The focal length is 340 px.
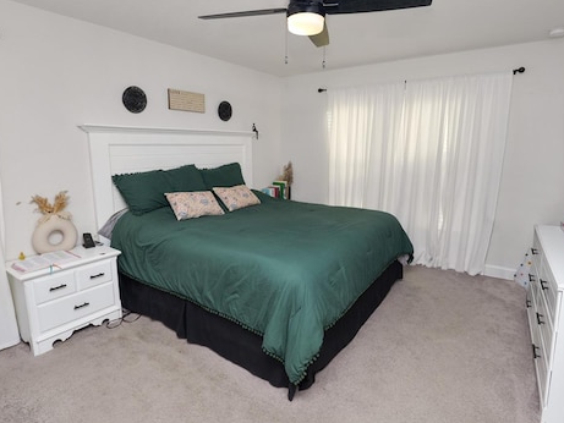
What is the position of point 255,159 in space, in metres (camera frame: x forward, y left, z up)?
(4.55, 0.36, 0.71)

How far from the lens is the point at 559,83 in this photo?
9.86 ft

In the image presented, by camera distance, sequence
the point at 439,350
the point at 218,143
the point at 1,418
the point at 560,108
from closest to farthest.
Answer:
the point at 1,418
the point at 439,350
the point at 560,108
the point at 218,143

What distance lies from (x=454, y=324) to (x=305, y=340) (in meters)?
1.50

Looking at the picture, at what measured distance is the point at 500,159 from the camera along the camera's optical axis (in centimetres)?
332

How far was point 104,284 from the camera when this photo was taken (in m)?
2.66

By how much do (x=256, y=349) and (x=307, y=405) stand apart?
42cm

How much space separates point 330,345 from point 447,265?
2.21 metres

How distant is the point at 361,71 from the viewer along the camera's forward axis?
405 centimetres

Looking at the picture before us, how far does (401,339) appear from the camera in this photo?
249 cm

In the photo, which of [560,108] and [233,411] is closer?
[233,411]

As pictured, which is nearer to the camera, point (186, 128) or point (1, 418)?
point (1, 418)

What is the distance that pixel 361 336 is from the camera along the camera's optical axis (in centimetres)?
252

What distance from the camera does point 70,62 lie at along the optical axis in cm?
271

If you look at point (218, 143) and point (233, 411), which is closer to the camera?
point (233, 411)

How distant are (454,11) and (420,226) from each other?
225 cm

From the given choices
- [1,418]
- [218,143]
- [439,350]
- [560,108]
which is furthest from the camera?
[218,143]

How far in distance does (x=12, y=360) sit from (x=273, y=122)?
3.75 m

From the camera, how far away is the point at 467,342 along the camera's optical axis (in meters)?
2.43

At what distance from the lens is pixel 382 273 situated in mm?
2960

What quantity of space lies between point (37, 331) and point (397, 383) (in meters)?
2.35

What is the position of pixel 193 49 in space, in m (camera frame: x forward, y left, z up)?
(3.49, 0.92, 1.71)

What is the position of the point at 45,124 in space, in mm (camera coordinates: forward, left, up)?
(2616, 1822, 681)
